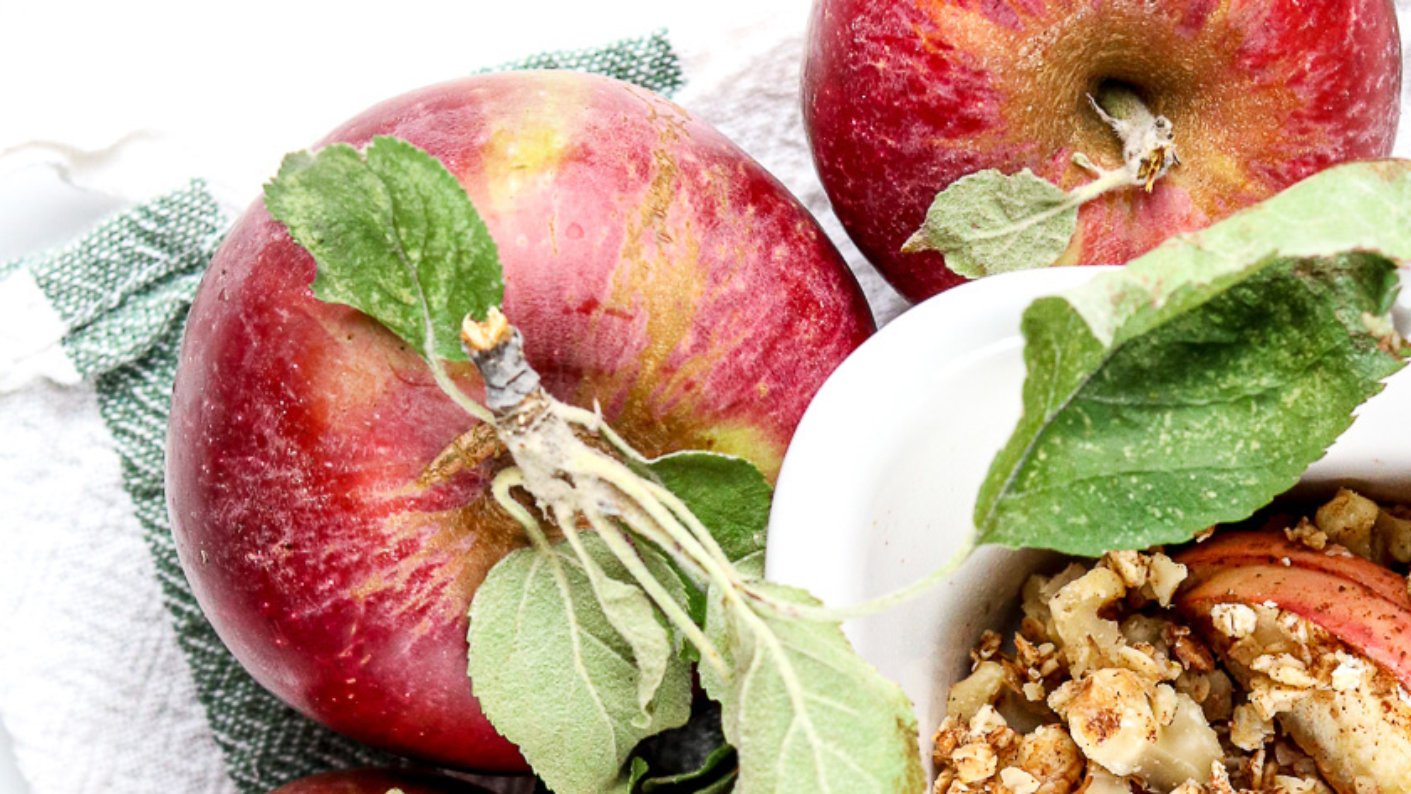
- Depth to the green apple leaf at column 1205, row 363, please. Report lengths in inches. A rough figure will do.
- 16 inches
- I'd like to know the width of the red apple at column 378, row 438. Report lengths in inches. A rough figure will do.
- 3 inches
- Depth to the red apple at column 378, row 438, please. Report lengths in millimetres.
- 465 millimetres
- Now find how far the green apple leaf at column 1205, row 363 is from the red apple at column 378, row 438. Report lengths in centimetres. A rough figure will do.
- 11 centimetres
